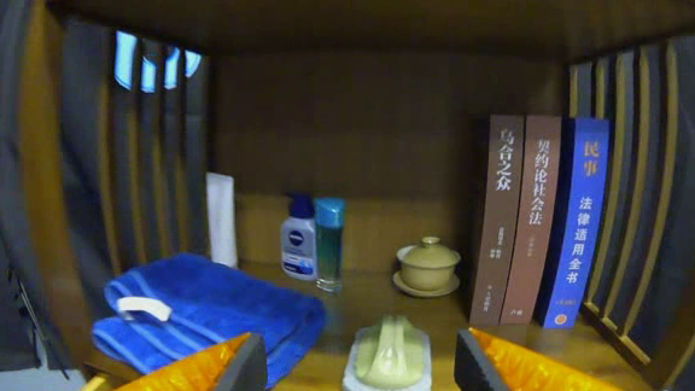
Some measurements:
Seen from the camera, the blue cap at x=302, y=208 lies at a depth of 21.0 inches.
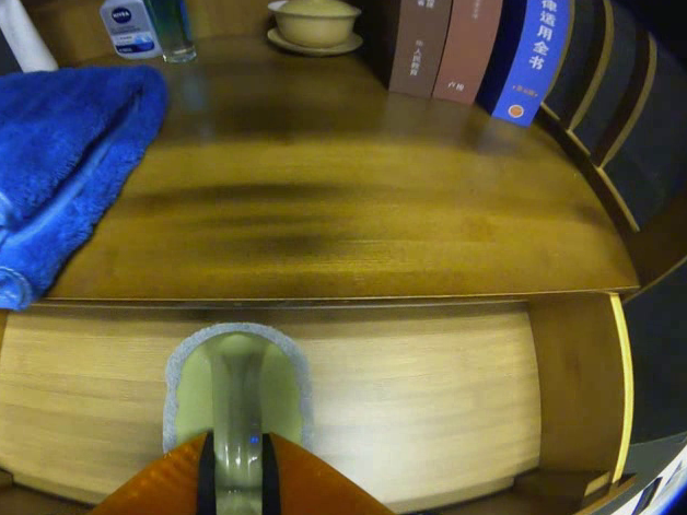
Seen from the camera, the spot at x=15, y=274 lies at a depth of 4.5 inches.
